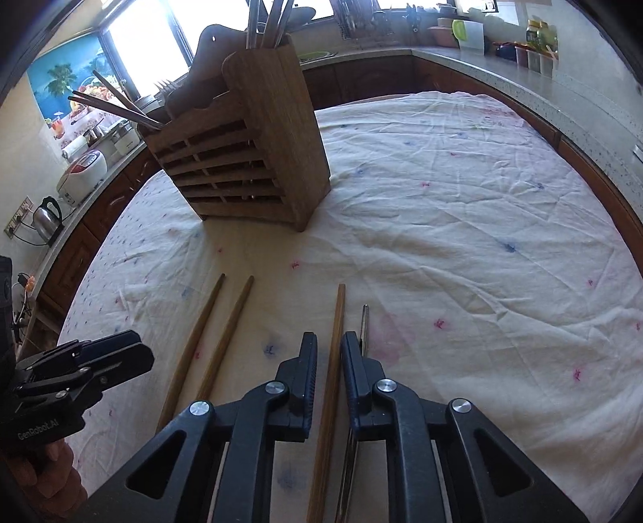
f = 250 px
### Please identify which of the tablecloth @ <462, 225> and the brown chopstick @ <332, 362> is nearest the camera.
Looks like the brown chopstick.

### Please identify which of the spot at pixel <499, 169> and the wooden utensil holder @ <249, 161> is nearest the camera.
Looks like the wooden utensil holder @ <249, 161>.

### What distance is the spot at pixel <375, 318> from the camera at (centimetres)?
Roughly 13.3 cm from the viewpoint.

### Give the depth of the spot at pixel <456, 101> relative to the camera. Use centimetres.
About 28.3 cm.

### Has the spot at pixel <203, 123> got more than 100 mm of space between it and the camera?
Yep

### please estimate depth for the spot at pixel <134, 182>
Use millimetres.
The camera is 943 mm from the spot at pixel <134, 182>.

